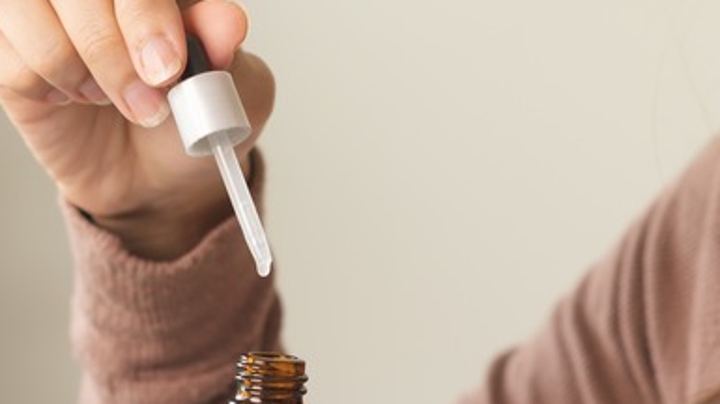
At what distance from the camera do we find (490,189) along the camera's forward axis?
1.29 m

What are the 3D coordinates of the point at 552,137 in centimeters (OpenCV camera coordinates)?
(15, -5, 125)

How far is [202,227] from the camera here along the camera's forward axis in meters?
0.79

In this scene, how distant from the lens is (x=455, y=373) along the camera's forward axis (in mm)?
1335

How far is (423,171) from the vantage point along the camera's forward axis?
1.32 metres

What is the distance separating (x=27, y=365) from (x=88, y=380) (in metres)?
0.74

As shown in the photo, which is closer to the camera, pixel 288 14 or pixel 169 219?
pixel 169 219

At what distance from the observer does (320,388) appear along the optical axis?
138 cm

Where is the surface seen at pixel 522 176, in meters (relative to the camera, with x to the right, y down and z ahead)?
(0.13, -0.02, 1.27)

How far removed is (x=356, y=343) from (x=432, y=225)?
128 millimetres

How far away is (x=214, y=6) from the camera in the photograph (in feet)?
2.03

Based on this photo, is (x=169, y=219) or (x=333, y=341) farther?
(x=333, y=341)

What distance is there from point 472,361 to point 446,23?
0.28 metres

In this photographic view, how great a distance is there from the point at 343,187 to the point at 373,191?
28 millimetres

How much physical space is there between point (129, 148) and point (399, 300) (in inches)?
24.2

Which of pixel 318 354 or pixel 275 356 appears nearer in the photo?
pixel 275 356

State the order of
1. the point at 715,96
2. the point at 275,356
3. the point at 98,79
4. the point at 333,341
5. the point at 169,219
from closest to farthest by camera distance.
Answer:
1. the point at 275,356
2. the point at 98,79
3. the point at 169,219
4. the point at 715,96
5. the point at 333,341

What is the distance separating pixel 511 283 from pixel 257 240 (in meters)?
0.71

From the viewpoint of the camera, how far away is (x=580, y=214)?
4.12 feet

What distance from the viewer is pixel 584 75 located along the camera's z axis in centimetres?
123

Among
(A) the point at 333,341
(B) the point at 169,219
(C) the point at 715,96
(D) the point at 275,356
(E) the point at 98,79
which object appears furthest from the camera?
(A) the point at 333,341

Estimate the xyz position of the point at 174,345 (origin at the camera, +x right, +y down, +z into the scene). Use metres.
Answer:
(-0.09, 0.07, 0.81)

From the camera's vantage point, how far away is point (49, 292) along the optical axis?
154cm
